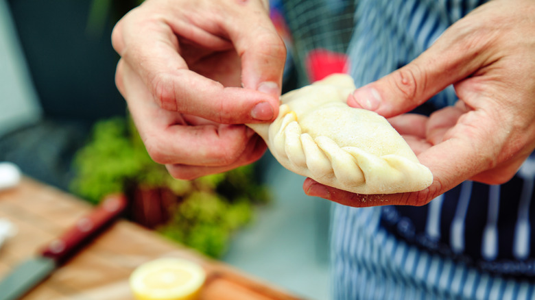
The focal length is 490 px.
**Say the depth of the uncooked empanada. [cm] No need to be exact.**
approx. 27 cm

**So how far away from us is the red knife handle in this picture? [cm] No need to be exact.**
approx. 48 cm

**How wide do my fingers need to spread to hold the red knife handle? [cm] No need to be exact.**
approx. 2 cm

**Please give distance of the red knife handle located at [85, 229] from the uncooked empanada located at [341, 142]. [cm] No need to be exact.**
approx. 31 cm

